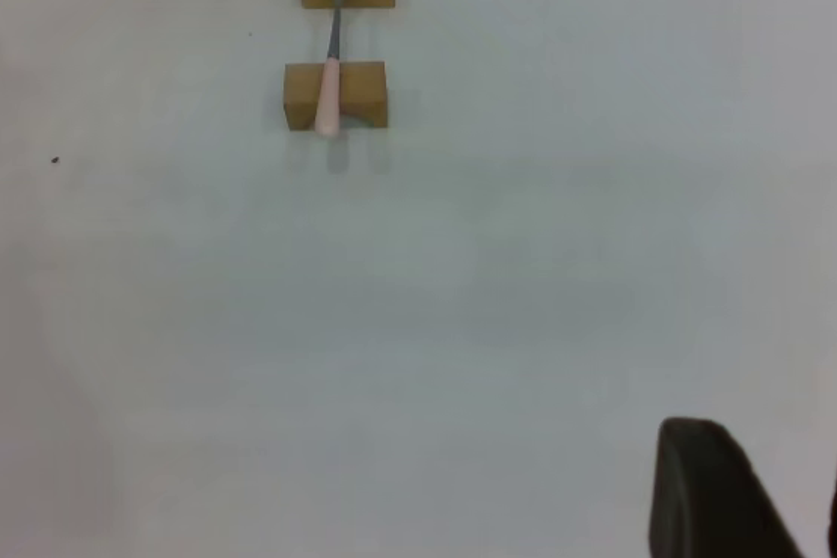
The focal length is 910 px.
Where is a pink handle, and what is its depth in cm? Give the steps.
Position in the image: (326, 113)
Edges: (326, 136), (328, 59)
Apparent size = sqrt((328 - 326)^2 + (136 - 59)^2) = 77 px
Real size ≈ 4.8 cm
Depth = focal length * real size / apparent size = 910 * 4.8 / 77 = 56.7 cm
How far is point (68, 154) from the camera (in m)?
0.562
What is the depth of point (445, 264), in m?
0.525
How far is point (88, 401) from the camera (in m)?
0.485
